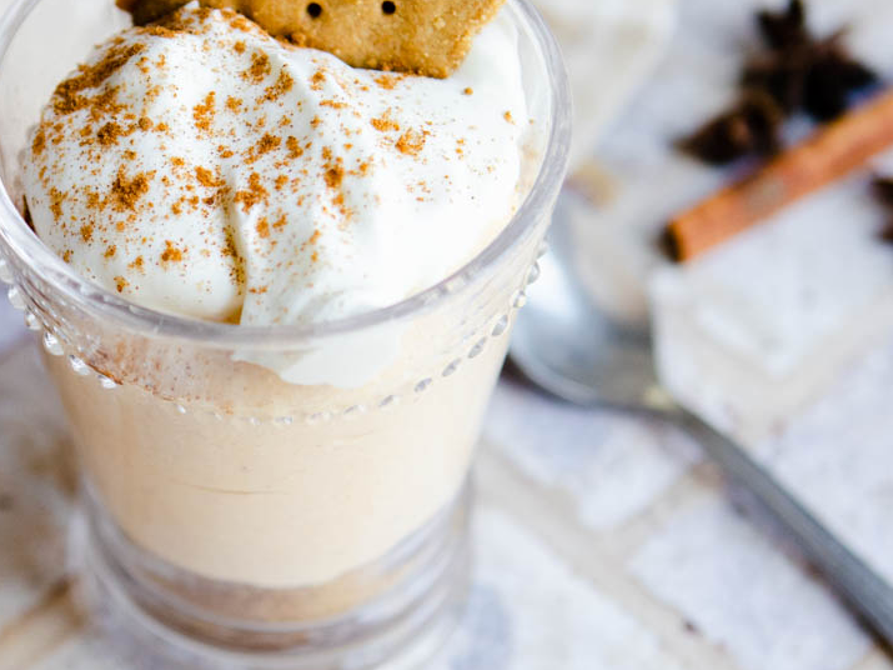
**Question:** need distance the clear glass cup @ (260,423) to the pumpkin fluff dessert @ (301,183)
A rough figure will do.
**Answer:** ~1 inch

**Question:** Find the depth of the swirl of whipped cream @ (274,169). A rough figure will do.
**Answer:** About 13 inches.

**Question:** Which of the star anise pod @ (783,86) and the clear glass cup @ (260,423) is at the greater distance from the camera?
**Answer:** That would be the star anise pod.

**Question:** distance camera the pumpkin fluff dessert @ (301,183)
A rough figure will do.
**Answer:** Approximately 13 inches.

